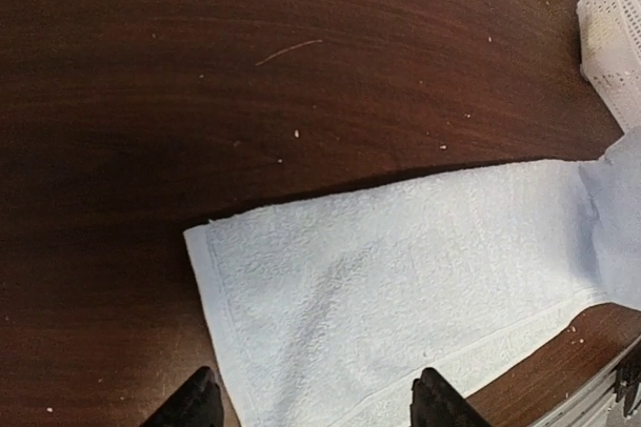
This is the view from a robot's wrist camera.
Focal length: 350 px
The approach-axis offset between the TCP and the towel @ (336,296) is 109 millimeters.
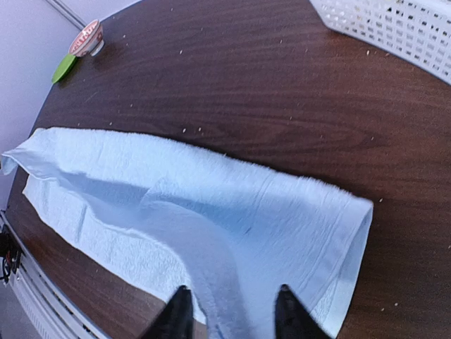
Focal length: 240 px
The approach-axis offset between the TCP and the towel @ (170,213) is 135 millimeters.
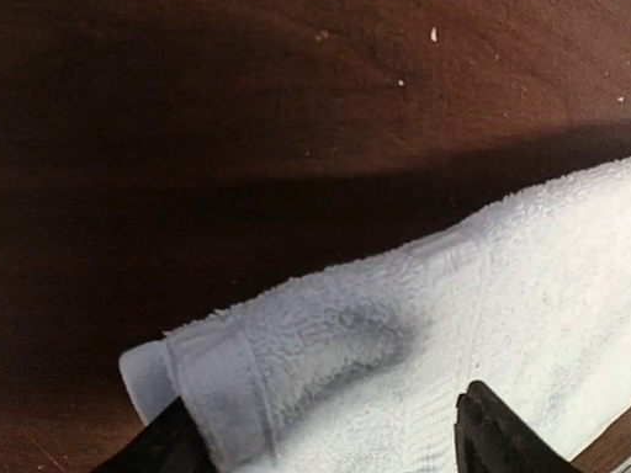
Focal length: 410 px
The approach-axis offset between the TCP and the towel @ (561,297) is 51 millimeters.
